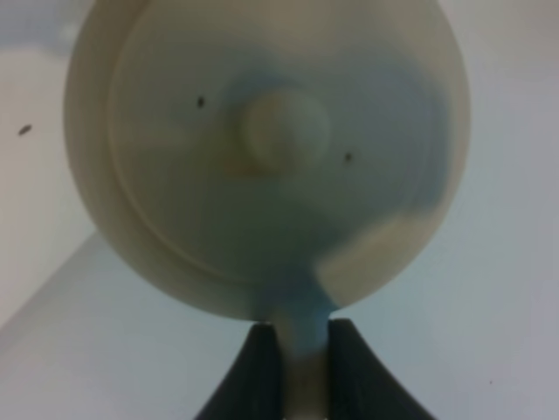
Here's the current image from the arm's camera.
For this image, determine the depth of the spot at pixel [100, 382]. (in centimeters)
51.3cm

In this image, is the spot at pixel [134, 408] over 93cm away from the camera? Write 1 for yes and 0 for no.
0

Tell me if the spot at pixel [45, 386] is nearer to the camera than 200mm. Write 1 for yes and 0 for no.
0

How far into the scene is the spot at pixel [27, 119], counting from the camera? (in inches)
9.6in

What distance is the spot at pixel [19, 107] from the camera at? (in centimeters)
23.3cm

